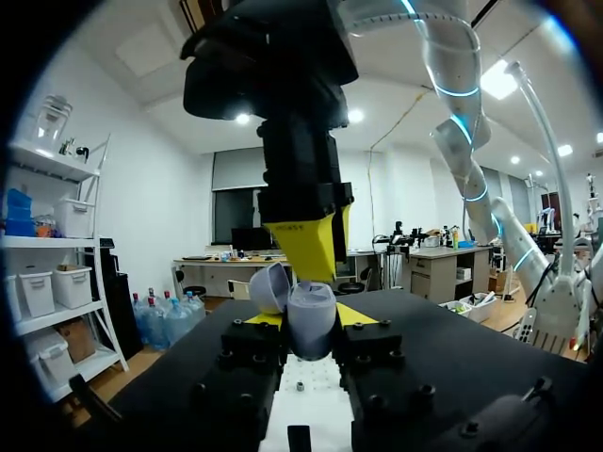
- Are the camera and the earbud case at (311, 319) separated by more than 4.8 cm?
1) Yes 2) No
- 1)
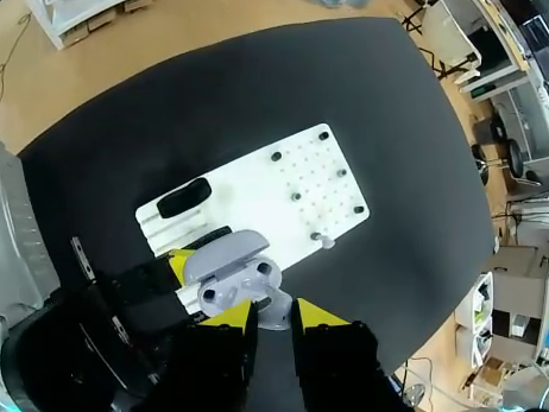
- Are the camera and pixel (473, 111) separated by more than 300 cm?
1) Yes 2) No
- 2)
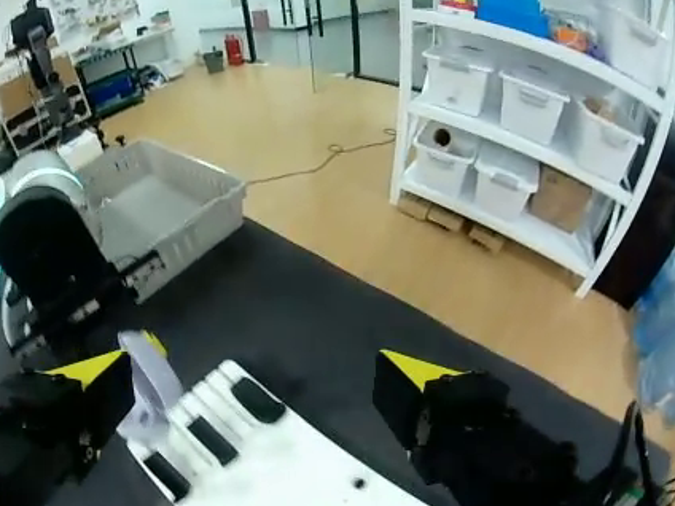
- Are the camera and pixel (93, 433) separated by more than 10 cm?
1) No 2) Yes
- 1)
